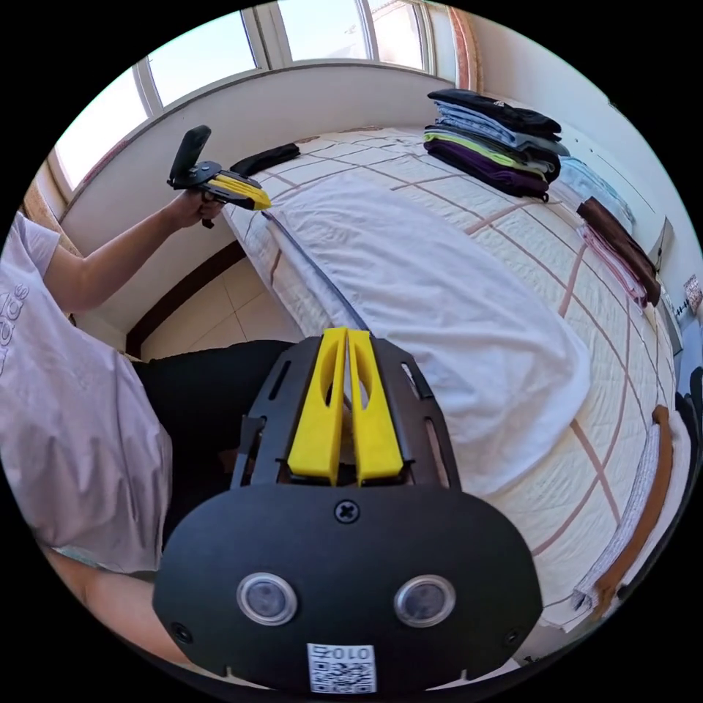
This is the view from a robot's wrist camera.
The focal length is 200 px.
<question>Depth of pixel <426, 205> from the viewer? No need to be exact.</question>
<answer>Roughly 28 cm</answer>
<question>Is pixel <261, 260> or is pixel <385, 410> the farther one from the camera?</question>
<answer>Pixel <261, 260></answer>
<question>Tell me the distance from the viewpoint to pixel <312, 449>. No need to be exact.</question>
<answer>Roughly 6 cm</answer>
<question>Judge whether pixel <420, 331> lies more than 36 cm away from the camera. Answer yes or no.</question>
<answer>No</answer>
